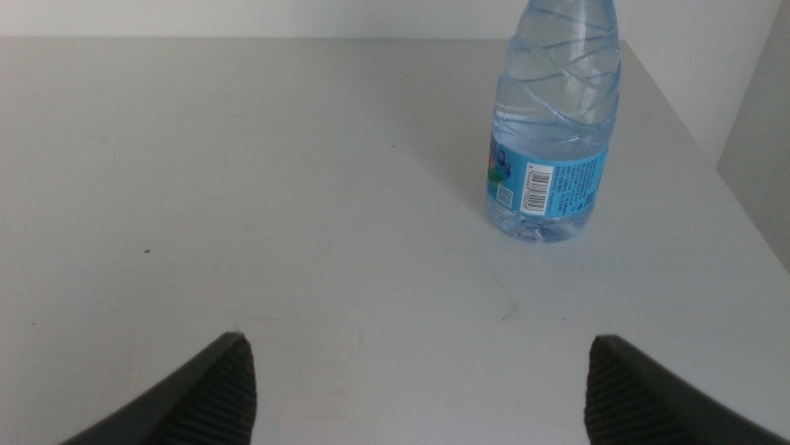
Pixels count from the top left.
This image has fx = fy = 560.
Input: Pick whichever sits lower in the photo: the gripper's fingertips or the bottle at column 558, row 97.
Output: the gripper's fingertips
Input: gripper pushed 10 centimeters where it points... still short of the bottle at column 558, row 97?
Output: yep
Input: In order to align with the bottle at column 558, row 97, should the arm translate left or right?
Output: right
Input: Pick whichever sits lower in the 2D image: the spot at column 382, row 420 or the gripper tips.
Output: the spot at column 382, row 420
